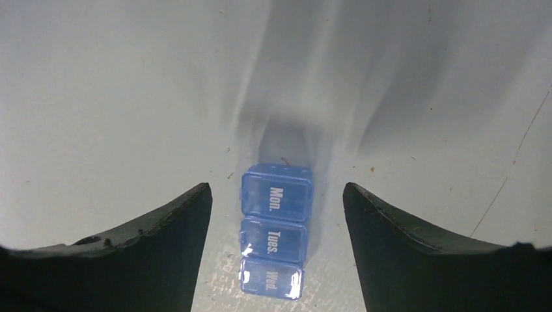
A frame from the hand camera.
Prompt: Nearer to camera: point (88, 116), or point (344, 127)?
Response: point (344, 127)

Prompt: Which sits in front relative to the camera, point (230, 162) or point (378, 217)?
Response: point (378, 217)

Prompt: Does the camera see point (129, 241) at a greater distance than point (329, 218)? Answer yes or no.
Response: no

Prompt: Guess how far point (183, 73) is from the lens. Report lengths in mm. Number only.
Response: 163

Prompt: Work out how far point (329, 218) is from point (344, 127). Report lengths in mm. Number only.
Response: 59

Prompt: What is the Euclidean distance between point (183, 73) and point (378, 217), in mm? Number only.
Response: 132

